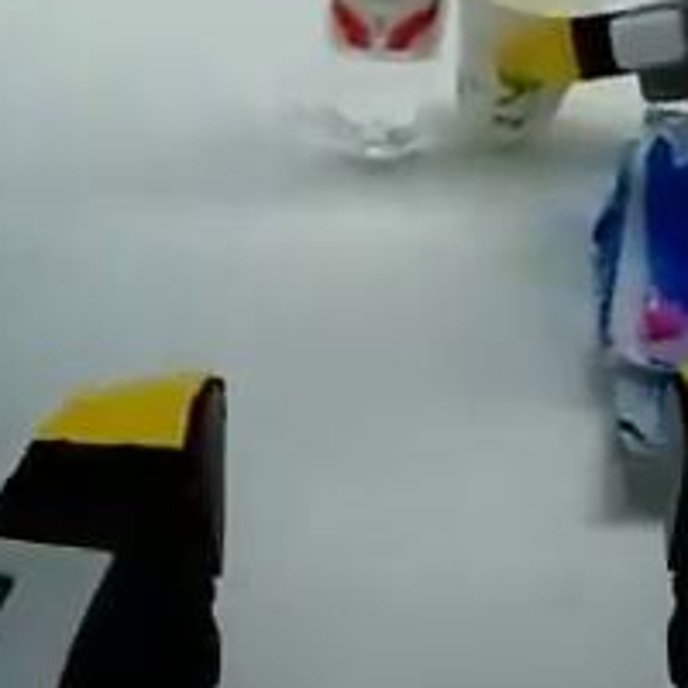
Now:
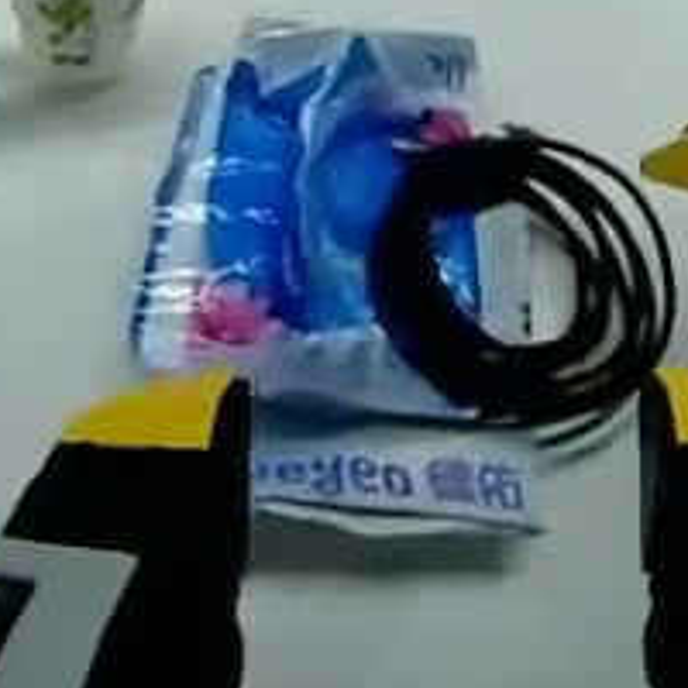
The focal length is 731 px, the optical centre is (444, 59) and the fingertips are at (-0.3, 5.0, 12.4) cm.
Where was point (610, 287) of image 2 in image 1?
out of view
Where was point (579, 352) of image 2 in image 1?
out of view
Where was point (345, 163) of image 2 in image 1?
out of view
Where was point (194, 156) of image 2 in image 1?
[630, 205]
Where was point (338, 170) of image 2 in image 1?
out of view
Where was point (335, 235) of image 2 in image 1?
out of view
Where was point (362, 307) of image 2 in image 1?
out of view
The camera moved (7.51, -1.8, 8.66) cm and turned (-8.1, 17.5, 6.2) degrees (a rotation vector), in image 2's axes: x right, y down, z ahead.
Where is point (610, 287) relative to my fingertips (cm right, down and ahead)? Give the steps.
In image 1: out of view, so can't triangulate
Depth by eye ≈ 25.2 cm
Right of the camera ≈ 6.1 cm
Down from the camera ≈ 8.3 cm
Offset = (right, down, depth) − fingertips = (6.1, 8.3, 25.2) − (-0.3, 5.0, 12.4) = (6.4, 3.3, 12.8) cm
Between the fingers? no
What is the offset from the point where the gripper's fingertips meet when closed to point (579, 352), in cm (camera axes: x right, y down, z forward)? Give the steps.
In image 1: out of view, so can't triangulate
Depth by eye ≈ 22.6 cm
Right of the camera ≈ 4.5 cm
Down from the camera ≈ 9.8 cm
Offset = (right, down, depth) − fingertips = (4.5, 9.8, 22.6) − (-0.3, 5.0, 12.4) = (4.8, 4.8, 10.2) cm
Between the fingers? no
